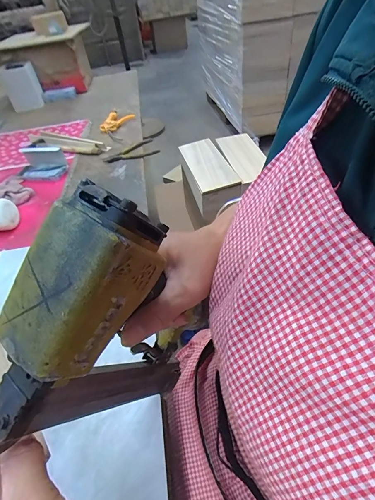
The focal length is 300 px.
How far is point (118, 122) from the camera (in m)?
0.996
